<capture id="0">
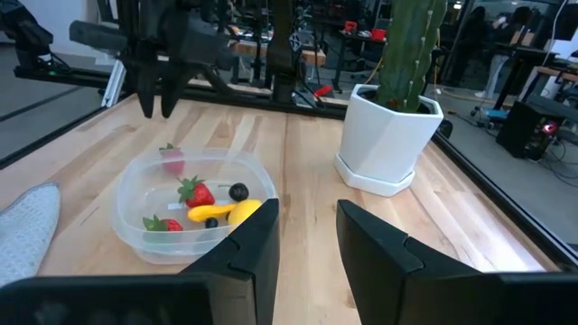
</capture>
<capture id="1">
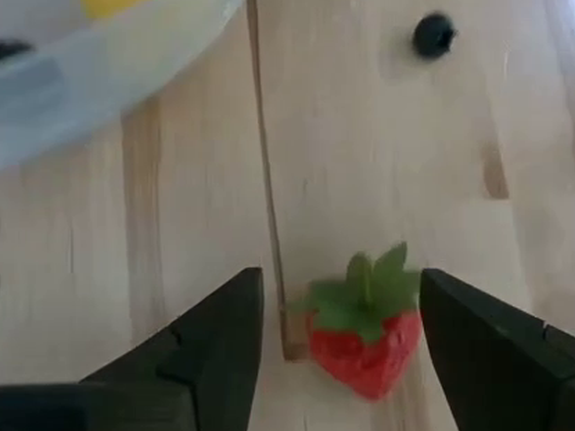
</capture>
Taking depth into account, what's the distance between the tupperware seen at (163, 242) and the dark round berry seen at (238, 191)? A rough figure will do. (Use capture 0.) 5 in
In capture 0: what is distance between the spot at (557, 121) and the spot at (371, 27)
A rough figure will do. 93 in
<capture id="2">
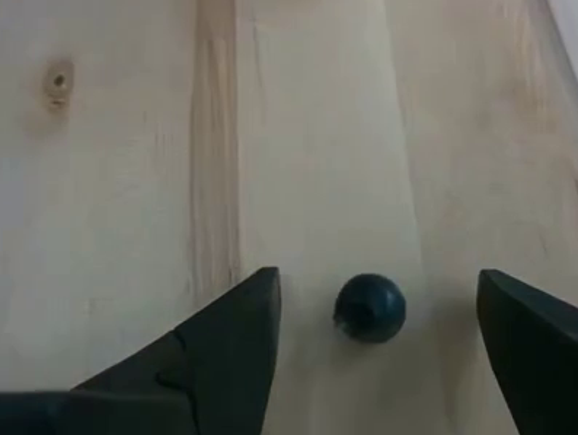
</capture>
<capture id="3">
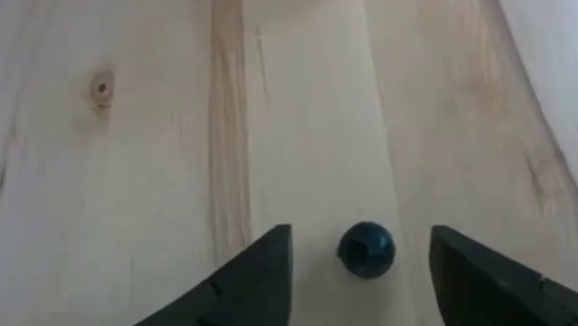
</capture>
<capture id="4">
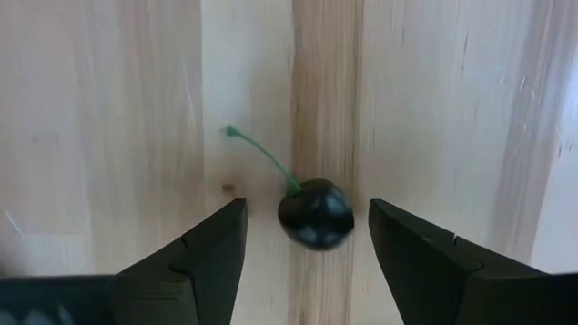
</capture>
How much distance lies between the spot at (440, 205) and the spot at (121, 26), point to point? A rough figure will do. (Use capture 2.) 4 in
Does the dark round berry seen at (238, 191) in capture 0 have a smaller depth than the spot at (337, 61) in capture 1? nope
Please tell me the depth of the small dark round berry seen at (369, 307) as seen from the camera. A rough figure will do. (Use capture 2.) 4 in
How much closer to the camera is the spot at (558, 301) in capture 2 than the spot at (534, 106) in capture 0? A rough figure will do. 114 in
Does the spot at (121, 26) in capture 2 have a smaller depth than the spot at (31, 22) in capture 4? nope
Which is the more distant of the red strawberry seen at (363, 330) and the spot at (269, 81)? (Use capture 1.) the spot at (269, 81)
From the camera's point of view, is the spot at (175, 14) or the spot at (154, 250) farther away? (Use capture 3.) the spot at (175, 14)
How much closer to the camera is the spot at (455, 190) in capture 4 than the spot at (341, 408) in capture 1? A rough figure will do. 1 in
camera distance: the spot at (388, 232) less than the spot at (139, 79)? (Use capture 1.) nope
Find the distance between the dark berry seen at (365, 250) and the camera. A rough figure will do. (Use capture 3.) 4 in
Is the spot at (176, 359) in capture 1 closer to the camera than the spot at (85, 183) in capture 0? yep
